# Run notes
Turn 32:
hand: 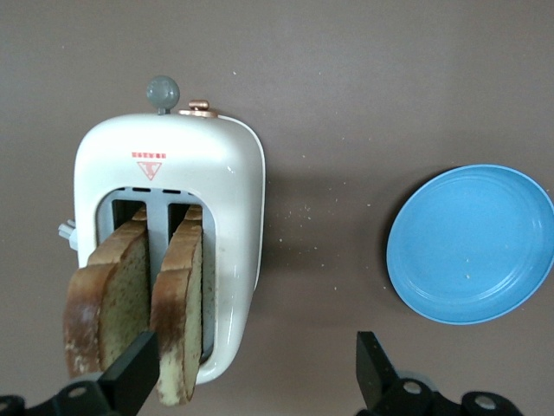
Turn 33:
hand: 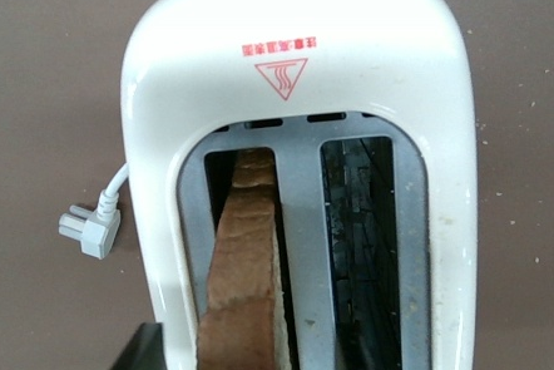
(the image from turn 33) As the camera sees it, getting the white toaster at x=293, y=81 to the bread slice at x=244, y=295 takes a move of 1.4 cm left, 6.2 cm down and 2.7 cm back.
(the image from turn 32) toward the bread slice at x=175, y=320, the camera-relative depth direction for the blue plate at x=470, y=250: closer
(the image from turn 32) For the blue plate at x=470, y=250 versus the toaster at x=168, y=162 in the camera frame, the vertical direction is down.
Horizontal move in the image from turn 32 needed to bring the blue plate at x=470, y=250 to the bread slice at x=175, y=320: left.
